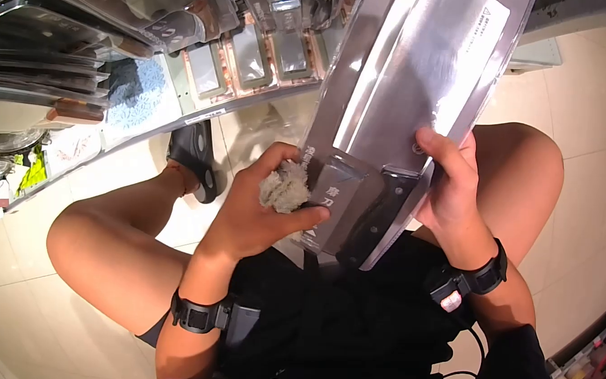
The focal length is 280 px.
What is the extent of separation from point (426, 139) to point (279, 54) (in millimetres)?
418

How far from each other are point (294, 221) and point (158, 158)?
2.107 feet

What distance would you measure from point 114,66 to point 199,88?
245 millimetres

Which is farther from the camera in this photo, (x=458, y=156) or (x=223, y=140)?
(x=223, y=140)

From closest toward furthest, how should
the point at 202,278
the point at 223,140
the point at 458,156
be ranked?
the point at 458,156 → the point at 202,278 → the point at 223,140

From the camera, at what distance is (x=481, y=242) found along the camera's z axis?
23.4 centimetres

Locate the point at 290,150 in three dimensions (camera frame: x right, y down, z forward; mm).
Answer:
(-11, -37, 262)

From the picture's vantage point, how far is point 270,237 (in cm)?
23.8

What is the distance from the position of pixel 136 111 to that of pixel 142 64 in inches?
4.26

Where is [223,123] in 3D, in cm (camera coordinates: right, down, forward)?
(-21.1, -18.1, 71.2)

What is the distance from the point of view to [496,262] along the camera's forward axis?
23.1 cm

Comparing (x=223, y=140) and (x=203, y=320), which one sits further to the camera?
(x=223, y=140)

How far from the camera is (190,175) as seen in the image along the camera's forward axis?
0.635 meters

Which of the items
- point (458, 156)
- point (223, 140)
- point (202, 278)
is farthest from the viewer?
point (223, 140)

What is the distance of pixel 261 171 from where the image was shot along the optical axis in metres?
0.247

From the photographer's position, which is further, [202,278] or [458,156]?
[202,278]

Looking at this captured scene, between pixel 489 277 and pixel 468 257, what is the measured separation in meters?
0.038

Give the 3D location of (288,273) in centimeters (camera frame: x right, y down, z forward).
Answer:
(-2.2, 12.4, 40.0)

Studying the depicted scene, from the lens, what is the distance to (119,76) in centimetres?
49.9

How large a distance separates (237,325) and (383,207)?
0.628 feet

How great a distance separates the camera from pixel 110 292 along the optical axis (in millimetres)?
243

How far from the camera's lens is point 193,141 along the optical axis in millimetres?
631

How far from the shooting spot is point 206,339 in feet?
0.843
